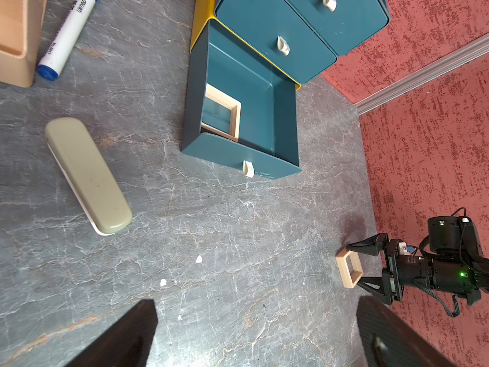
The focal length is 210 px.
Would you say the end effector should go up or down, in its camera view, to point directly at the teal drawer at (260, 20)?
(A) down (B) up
B

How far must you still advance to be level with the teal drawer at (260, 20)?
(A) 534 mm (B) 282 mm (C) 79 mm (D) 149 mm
B

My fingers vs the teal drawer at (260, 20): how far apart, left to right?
5 mm to the right.

